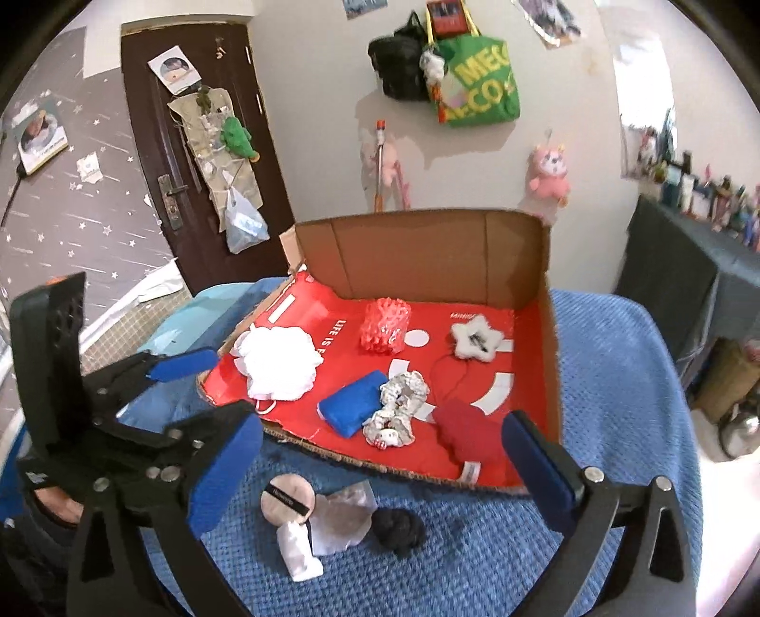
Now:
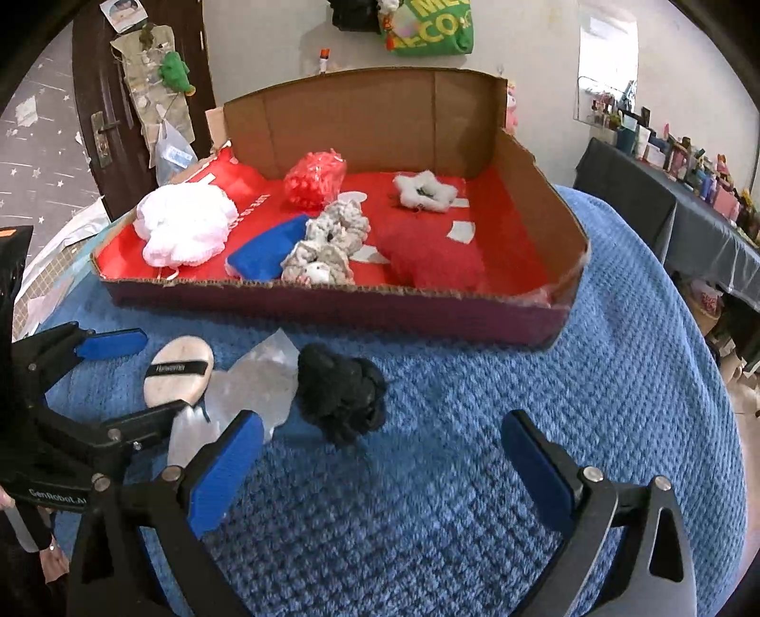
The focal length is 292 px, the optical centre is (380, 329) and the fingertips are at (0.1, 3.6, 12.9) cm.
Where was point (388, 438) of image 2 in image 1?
[425, 550]
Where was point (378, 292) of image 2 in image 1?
[427, 482]
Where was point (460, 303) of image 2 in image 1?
[475, 490]
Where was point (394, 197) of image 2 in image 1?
[450, 342]
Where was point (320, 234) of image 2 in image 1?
[391, 401]
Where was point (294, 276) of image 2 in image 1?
[372, 437]
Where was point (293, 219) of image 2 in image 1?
[369, 375]
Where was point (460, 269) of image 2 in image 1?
[485, 450]
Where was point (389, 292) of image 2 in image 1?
[432, 481]
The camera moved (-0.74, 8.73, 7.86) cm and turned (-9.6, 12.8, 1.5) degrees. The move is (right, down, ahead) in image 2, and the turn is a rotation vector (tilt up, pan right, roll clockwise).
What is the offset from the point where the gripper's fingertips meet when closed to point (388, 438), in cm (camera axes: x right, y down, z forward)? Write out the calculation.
In image 1: (425, 550)
Lens distortion: too large to triangulate
Depth by eye ≈ 12.0 cm
Right of the camera ≈ 0.3 cm
Down from the camera ≈ 4.7 cm
Offset = (right, down, depth) - fingertips = (0.3, 4.7, 12.0) - (0.1, 3.6, 12.9) = (0.2, 1.1, -0.9) cm
Would closing now pinch that exact spot? yes
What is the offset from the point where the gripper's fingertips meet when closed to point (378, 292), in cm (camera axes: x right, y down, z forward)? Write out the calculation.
In image 1: (427, 482)
Lens distortion: too large to triangulate
Depth by eye ≈ 11.8 cm
Right of the camera = (x - centre x) · depth / focal length = (378 - 380) · 11.8 / 292 = -0.1 cm
Down from the camera = (y - centre y) · depth / focal length = (292 - 329) · 11.8 / 292 = -1.5 cm
Offset = (right, down, depth) - fingertips = (-0.1, -1.5, 11.8) - (0.1, 3.6, 12.9) = (-0.2, -5.1, -1.1) cm
Would closing now pinch that exact spot? no
